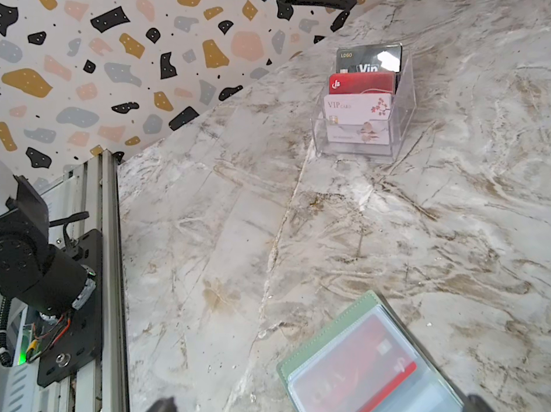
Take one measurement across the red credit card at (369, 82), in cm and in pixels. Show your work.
Actual size ≈ 8.3 cm
Edge pixels: (328, 83), (394, 82)
Apparent size = sqrt((394 - 328)^2 + (83 - 82)^2) = 66 px
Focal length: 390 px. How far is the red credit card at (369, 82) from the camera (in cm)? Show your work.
Depth = focal length * actual size / apparent size = 390 * 8.3 / 66 = 49.0 cm
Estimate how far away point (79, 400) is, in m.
0.39
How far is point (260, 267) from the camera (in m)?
0.41
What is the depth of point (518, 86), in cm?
45.3
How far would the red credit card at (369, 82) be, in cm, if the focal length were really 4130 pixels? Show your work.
Depth = focal length * actual size / apparent size = 4130 * 8.3 / 66 = 519.4 cm
